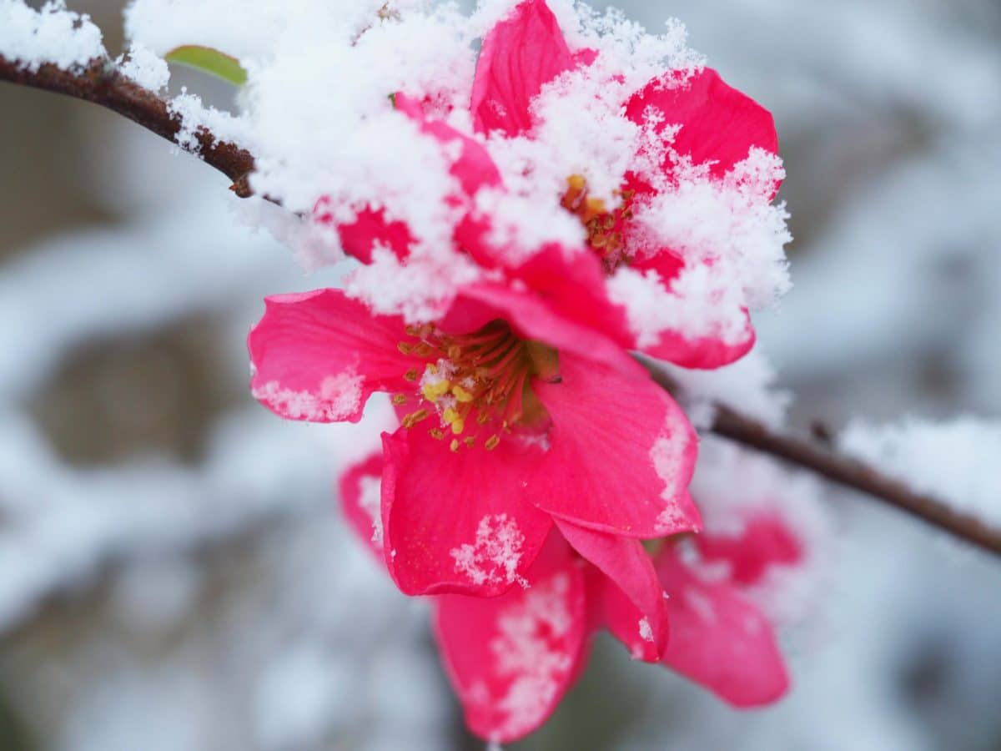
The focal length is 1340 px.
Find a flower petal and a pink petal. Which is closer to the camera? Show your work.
Flower petal: at (535, 322), depth ~ 10.3 cm
Pink petal: at (515, 647), depth ~ 14.7 cm
Depths: 10.3 < 14.7
Answer: flower petal
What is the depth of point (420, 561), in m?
0.12
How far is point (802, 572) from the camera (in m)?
0.18
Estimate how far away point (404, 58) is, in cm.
11.6
